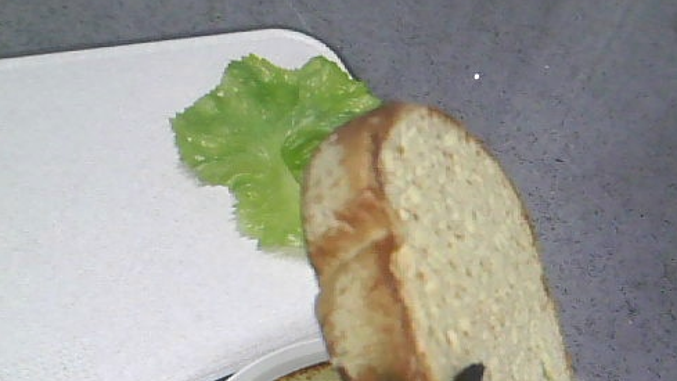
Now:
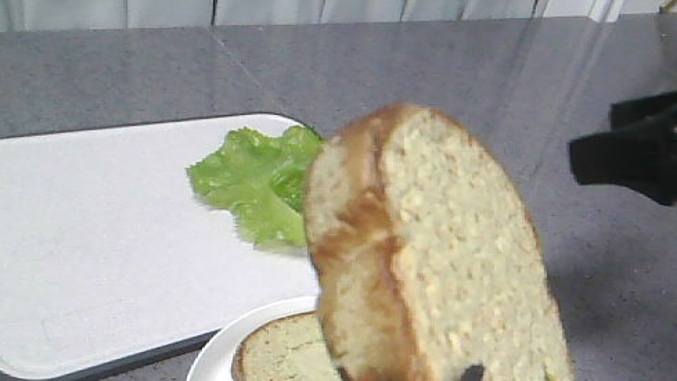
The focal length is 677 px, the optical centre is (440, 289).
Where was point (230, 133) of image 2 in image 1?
[231, 65]
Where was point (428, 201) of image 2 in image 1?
moved
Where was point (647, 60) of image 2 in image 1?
out of view
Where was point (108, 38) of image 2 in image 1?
out of view
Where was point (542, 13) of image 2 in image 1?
out of view
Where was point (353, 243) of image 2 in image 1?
moved
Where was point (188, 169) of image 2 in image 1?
[174, 120]
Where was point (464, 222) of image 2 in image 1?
moved
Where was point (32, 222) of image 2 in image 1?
out of view
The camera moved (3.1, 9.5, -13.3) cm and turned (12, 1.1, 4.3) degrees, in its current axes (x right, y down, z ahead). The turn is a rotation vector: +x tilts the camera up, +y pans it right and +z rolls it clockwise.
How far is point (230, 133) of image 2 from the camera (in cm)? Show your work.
Same point in image 1: (231, 65)
Lens distortion: small
With the camera's turn undone = (231, 65) rotated by (-12, -1.1, -4.3) degrees = (215, 229)
Shift in y = 229 - 133 = 96 px
Pixels from centre = 229 - 289 = -60 px
Depth = (focal length * move down - pixels from centre * move ahead) / shift = (677 * 9.5 - (-60) * (-13.3)) / 96 = (6431.5 - 798) / 96 = 5633.5 / 96 = 58.7 cm
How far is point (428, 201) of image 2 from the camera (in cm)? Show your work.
Same point in image 1: it moved, so can't triangulate
Depth by eye: about 13.8 cm
